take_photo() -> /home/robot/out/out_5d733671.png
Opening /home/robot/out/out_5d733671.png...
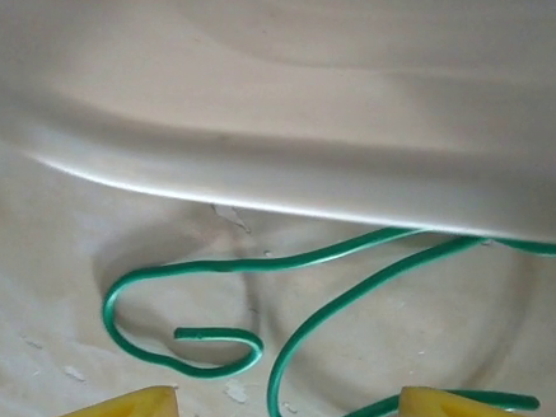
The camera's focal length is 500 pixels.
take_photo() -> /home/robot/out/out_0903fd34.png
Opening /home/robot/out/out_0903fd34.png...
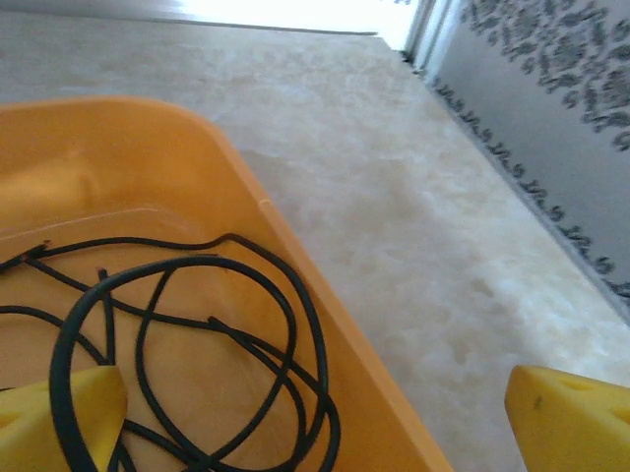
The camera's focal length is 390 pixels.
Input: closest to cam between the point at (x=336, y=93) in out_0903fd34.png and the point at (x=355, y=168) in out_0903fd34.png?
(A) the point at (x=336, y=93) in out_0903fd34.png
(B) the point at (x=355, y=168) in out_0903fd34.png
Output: B
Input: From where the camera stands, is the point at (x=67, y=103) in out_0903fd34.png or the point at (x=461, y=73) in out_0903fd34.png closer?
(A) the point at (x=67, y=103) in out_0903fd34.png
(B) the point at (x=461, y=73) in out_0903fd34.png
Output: A
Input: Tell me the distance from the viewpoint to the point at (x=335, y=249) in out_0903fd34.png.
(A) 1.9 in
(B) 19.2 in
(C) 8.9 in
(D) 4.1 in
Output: C
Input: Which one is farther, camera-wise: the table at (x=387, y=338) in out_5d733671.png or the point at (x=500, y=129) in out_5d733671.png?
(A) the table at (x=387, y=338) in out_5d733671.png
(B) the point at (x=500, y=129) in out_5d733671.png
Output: A
